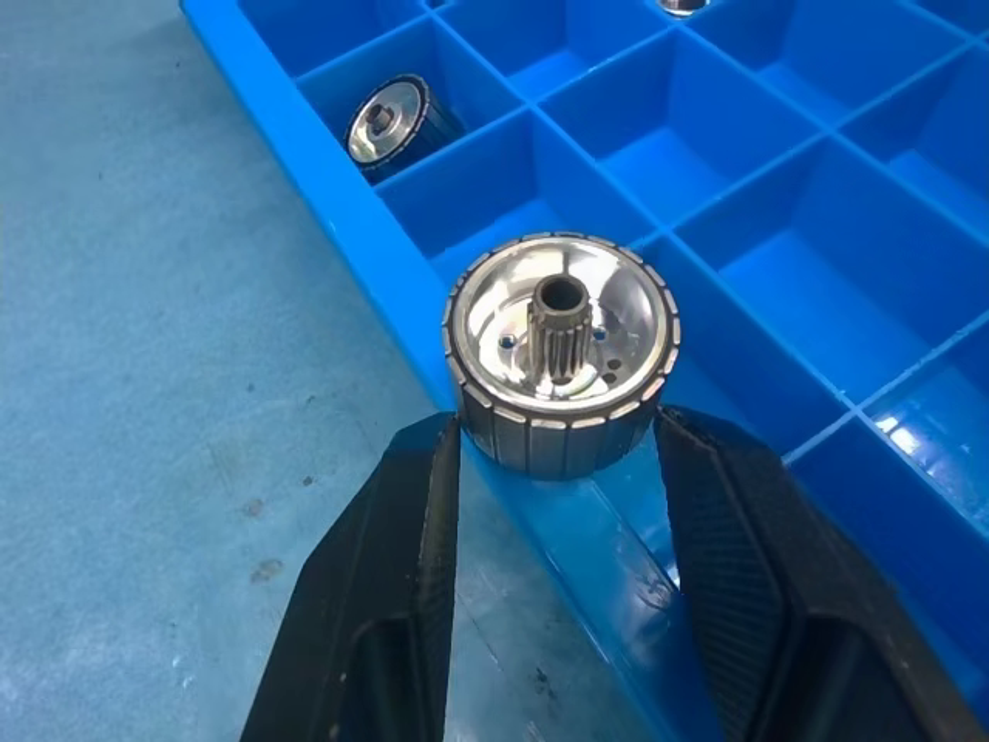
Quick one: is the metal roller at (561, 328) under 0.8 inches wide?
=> No
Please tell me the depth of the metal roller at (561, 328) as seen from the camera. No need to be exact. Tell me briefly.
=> I'd estimate 4 inches.
